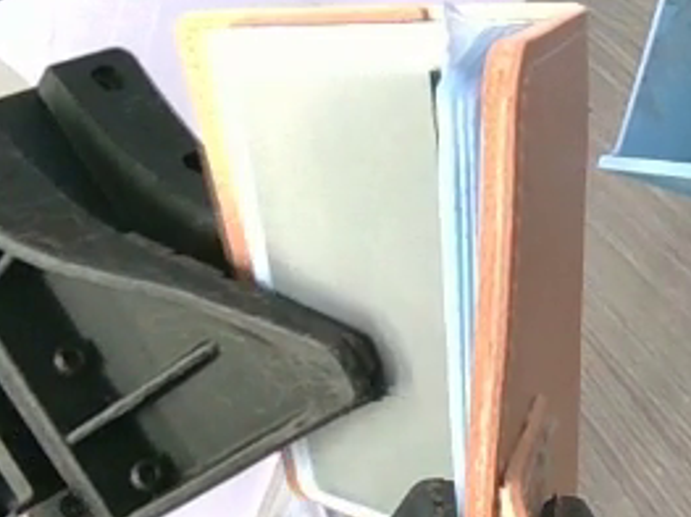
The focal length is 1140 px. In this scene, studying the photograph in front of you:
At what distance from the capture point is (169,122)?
0.277 m

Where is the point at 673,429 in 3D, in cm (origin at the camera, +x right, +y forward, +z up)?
(12.5, 41.5, -6.4)

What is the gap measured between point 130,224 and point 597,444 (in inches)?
10.30

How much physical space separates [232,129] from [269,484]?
25.77 inches

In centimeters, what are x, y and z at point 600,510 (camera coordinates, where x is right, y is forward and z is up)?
(10.4, 44.7, -10.3)

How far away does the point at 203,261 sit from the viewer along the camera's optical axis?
0.251m

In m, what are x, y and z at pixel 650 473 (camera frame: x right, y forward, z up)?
(0.118, 0.421, -0.083)

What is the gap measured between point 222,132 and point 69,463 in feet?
0.281

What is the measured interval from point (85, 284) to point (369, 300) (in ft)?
0.237

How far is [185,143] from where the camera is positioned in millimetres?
274

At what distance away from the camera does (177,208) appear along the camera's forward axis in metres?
0.255

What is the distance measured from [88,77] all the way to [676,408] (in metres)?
0.250

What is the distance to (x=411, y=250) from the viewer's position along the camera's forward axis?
194 mm

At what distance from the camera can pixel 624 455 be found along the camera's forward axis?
1.450ft

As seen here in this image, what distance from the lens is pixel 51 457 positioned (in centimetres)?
26.1

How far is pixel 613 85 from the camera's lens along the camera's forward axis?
1.723ft

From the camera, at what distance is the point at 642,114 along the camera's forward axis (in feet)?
1.205
